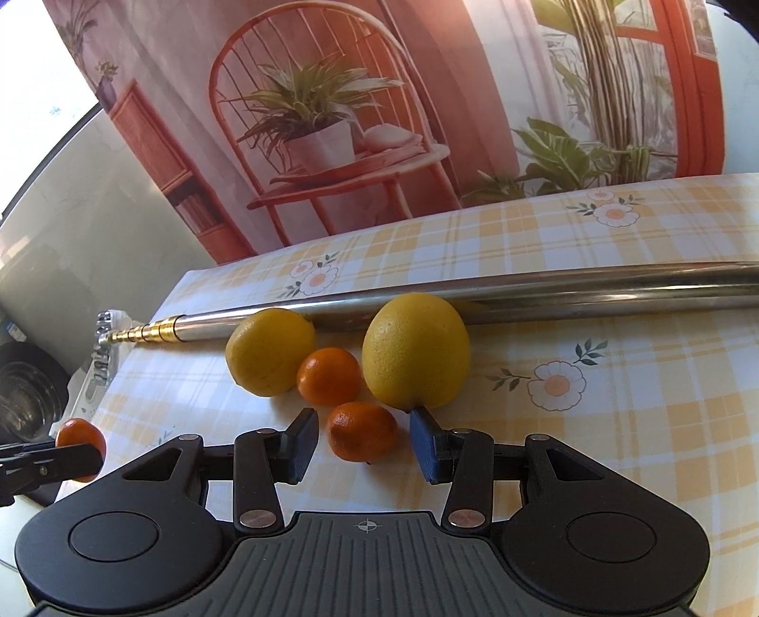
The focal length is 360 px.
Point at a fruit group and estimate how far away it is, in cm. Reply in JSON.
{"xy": [267, 348], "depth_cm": 21.3}
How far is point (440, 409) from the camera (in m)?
0.183
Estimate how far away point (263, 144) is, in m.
0.611
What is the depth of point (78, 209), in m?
0.865
